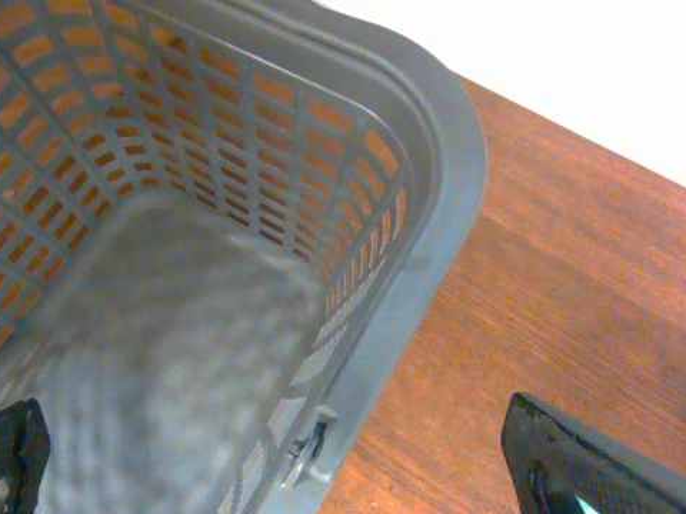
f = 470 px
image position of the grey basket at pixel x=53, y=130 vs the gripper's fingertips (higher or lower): Higher.
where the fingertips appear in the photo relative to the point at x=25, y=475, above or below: Above.
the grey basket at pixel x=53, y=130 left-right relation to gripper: Left.
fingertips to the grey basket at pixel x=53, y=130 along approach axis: 29 cm.
